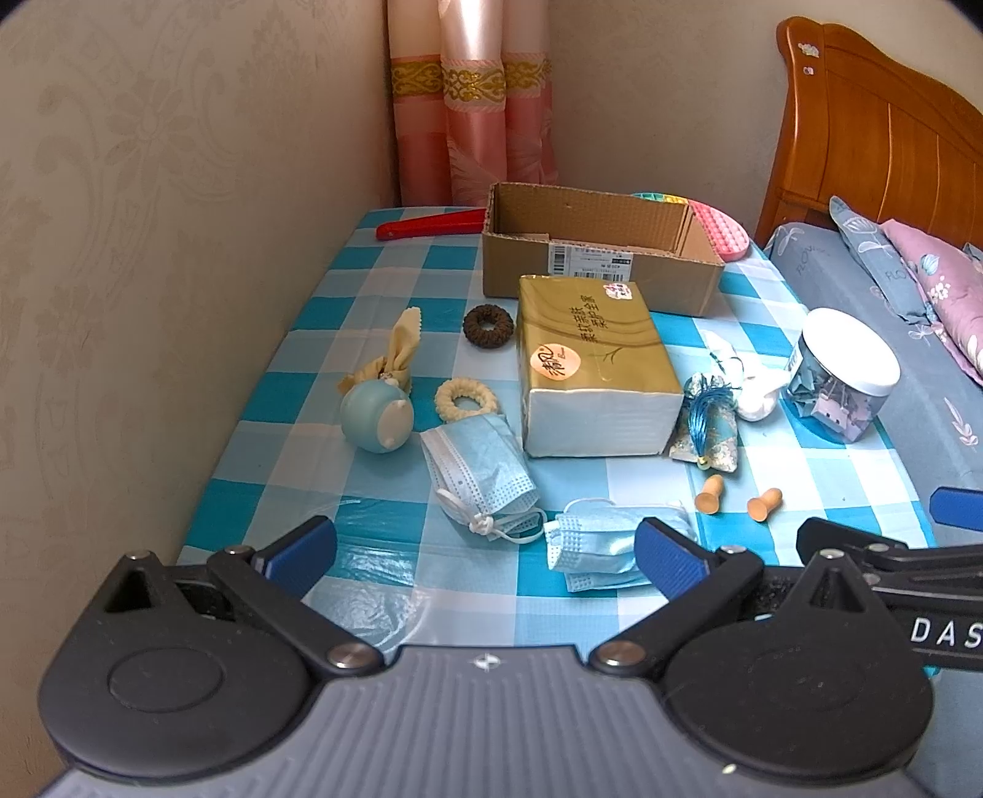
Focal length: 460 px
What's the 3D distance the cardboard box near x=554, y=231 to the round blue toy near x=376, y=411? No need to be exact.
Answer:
34cm
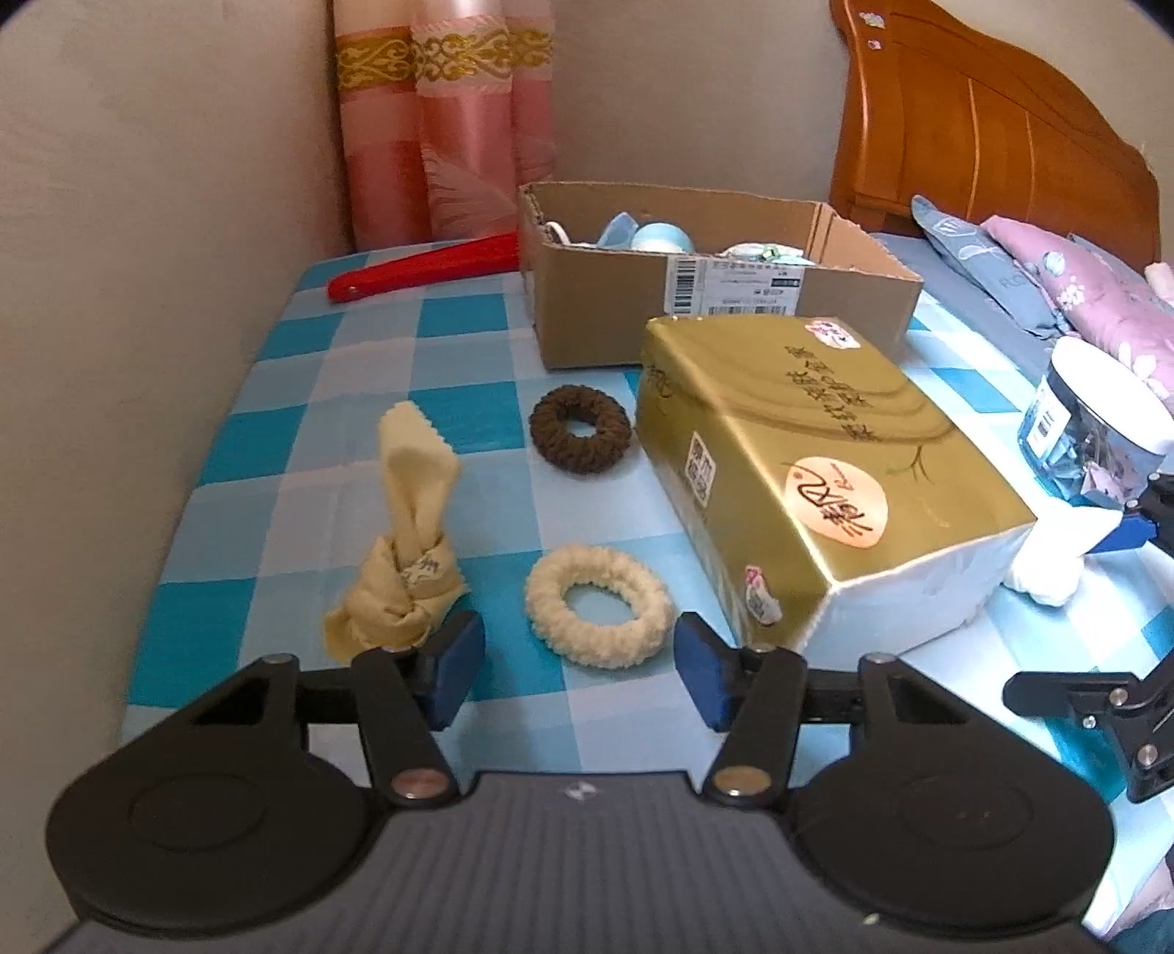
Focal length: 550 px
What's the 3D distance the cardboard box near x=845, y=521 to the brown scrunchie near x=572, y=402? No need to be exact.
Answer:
14cm
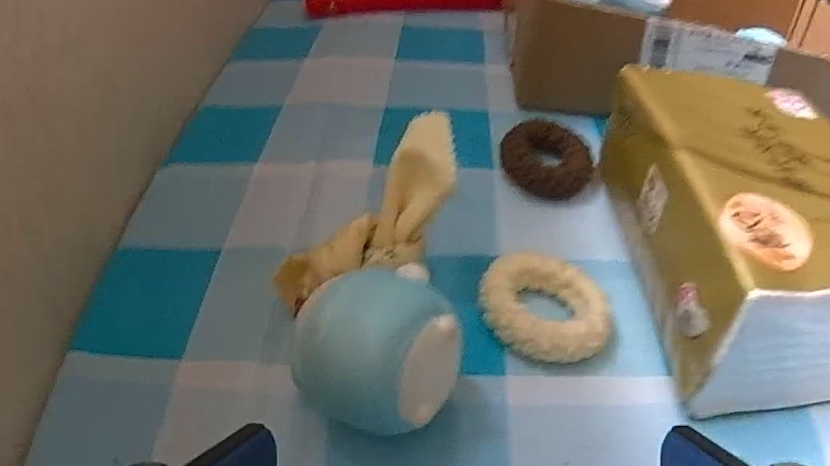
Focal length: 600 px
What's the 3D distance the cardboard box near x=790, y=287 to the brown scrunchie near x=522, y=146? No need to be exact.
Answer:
15cm
